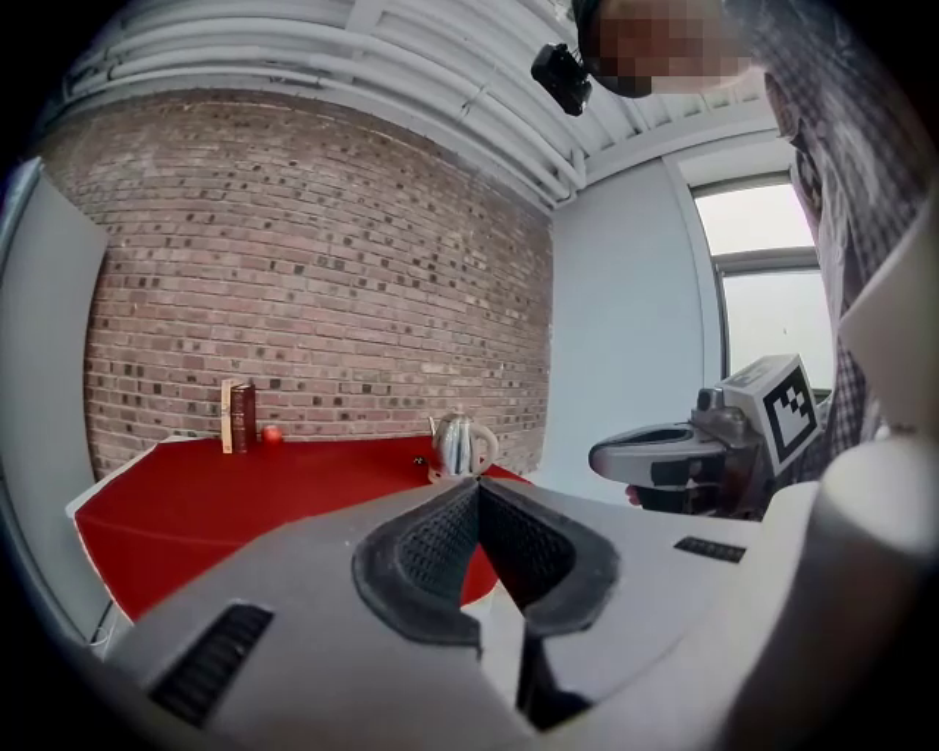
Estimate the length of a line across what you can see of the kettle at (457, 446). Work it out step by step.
Actual size ≈ 18.8 cm
Edge pixels: (433, 446), (498, 446)
Apparent size = 498 − 433 = 65 px
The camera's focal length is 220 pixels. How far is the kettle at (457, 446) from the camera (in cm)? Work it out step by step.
Depth = focal length × actual size / apparent size = 220 × 18.8 / 65 = 63.6 cm
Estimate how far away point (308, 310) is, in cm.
75.3
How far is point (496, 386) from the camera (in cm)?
135.5
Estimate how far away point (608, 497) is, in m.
1.229
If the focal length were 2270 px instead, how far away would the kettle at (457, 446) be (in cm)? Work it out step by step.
Depth = focal length × actual size / apparent size = 2270 × 18.8 / 65 = 656.6 cm
